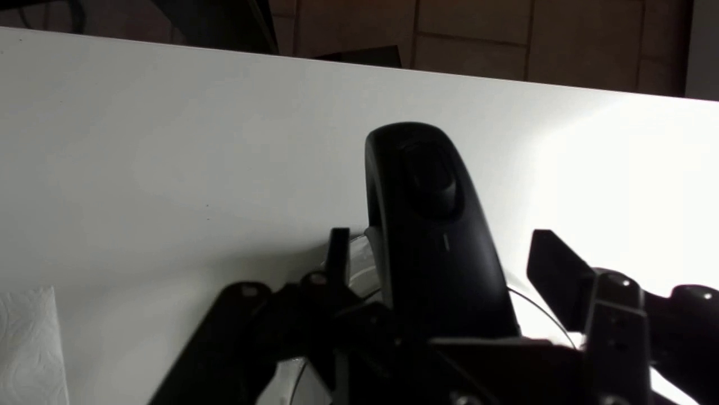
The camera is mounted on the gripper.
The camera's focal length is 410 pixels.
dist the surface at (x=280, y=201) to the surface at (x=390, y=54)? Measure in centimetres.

My estimate is 73.7cm.

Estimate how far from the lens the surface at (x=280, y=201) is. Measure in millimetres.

That's 344mm.

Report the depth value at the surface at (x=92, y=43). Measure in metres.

0.333m.

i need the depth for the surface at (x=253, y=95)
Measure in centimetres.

Depth: 34.0cm.

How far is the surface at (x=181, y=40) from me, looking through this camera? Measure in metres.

I'd estimate 1.086m.

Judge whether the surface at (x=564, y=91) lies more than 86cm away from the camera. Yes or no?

No.

